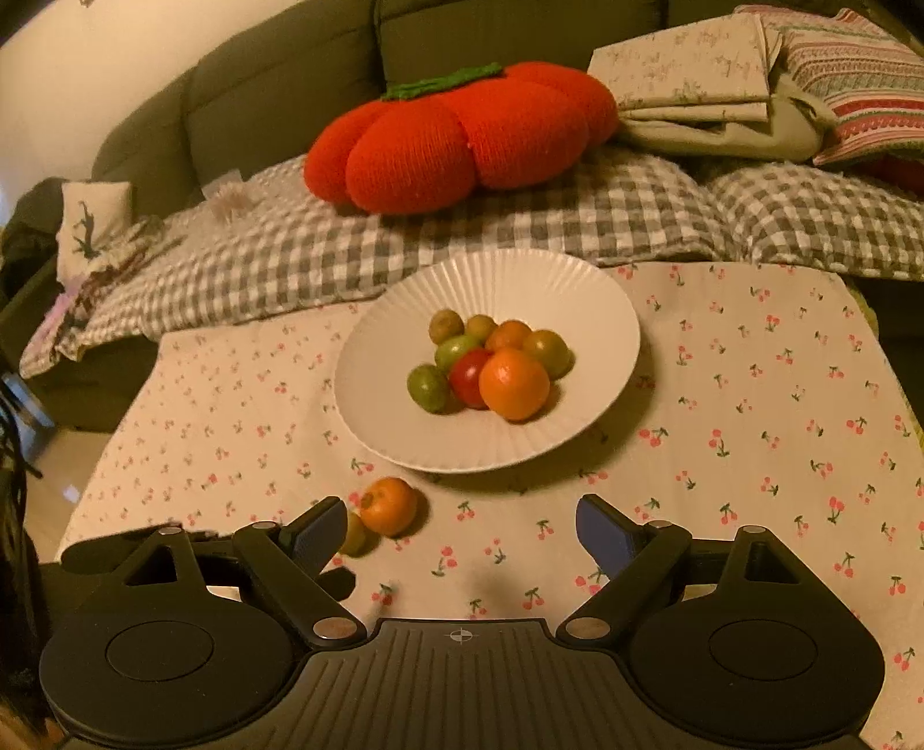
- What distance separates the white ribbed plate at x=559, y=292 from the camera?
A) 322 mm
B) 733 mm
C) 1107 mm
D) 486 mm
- A
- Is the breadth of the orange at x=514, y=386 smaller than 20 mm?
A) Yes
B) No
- B
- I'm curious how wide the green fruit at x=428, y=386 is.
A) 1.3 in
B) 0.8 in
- A
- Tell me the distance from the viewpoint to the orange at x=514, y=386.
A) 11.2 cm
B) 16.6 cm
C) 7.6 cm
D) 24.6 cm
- D
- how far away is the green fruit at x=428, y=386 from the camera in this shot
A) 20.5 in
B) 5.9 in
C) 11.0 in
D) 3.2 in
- C
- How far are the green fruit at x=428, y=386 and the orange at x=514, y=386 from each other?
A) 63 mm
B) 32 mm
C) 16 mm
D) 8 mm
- A
